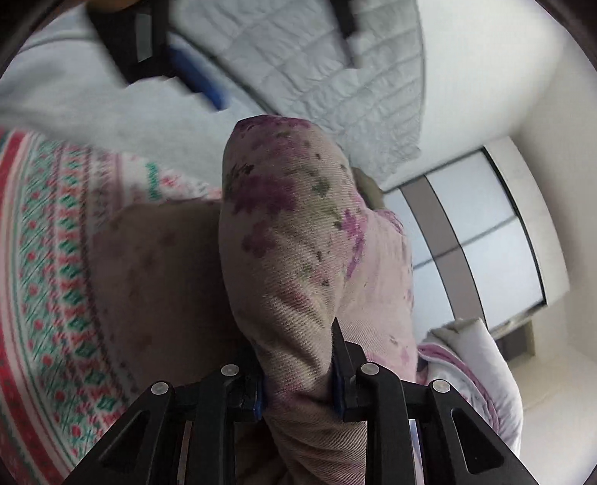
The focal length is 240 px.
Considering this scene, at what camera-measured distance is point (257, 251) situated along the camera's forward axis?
7.8 cm

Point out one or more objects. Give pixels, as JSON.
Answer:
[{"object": "patterned blanket", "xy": [42, 263]}]

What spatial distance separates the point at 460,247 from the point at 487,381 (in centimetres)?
152.6

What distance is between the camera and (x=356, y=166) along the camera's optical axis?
3.509 ft

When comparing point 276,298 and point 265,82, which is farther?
point 265,82

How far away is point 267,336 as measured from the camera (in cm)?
7.2

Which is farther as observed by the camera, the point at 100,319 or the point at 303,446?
the point at 100,319

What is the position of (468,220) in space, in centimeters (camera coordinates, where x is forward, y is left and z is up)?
(169.6, -149.3, 22.4)

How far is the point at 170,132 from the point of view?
0.243m

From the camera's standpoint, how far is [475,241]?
1655mm

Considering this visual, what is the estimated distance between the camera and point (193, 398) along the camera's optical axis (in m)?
0.060

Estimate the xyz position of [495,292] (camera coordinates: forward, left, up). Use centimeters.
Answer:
(152.9, -174.5, -39.8)

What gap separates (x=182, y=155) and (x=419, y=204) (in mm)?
2066

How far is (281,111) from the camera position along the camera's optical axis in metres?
0.571

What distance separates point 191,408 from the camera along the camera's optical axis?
5.6 cm

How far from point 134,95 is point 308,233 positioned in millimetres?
298

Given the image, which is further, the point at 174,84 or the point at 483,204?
the point at 483,204
